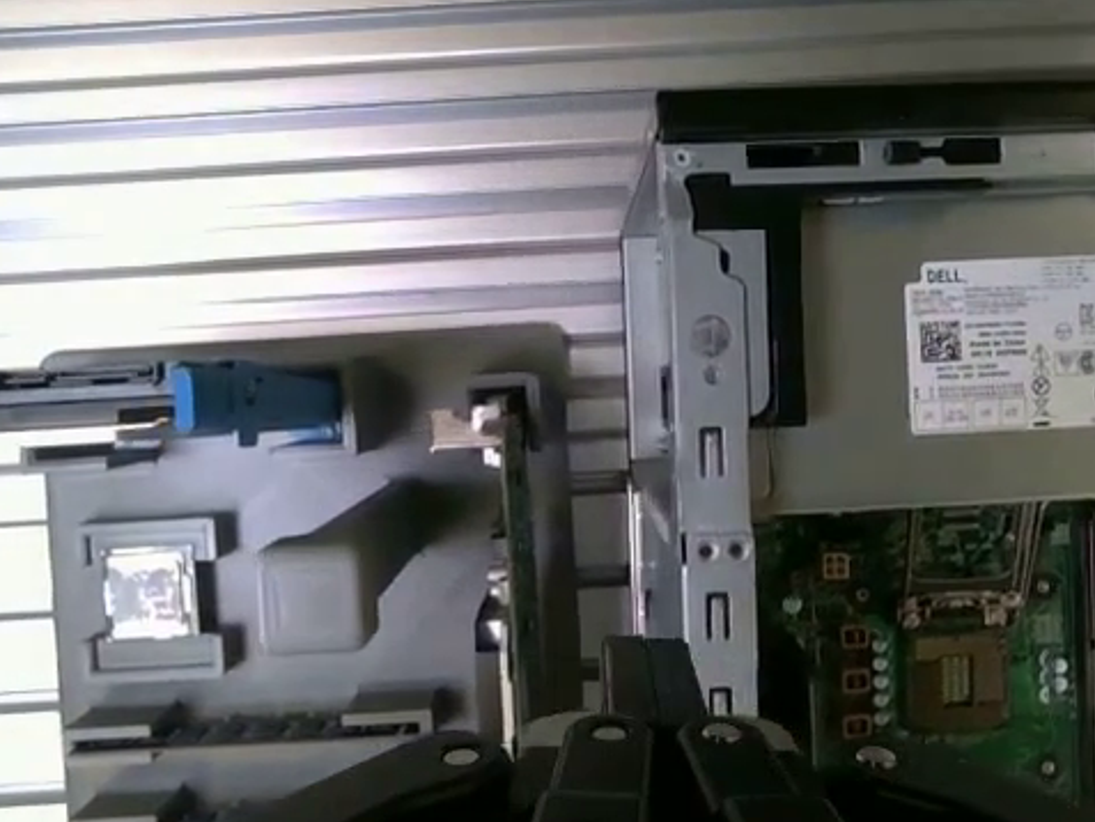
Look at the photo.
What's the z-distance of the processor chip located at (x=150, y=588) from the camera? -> 0.361 m
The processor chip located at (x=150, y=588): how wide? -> 0.036 m
